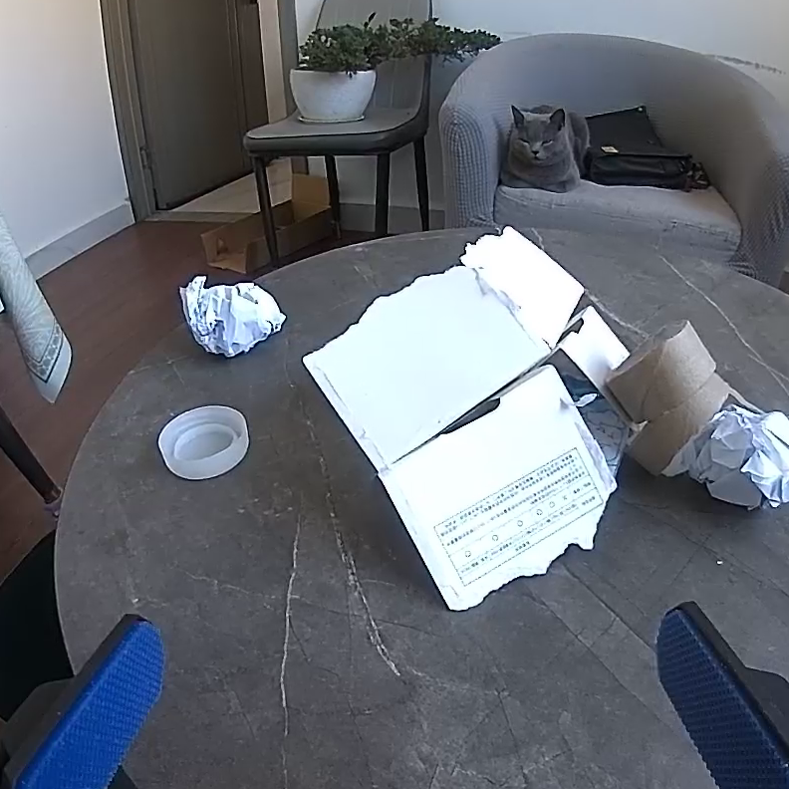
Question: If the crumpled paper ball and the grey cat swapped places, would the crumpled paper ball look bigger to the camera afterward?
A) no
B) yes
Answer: A

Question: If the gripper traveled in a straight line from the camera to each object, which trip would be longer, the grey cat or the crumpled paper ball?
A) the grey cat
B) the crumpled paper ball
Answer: A

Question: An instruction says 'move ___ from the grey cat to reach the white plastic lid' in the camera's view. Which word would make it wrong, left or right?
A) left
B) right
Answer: B

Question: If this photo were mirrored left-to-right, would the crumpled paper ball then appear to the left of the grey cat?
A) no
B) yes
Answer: A

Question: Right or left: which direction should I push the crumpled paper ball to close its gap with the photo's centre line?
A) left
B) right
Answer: B

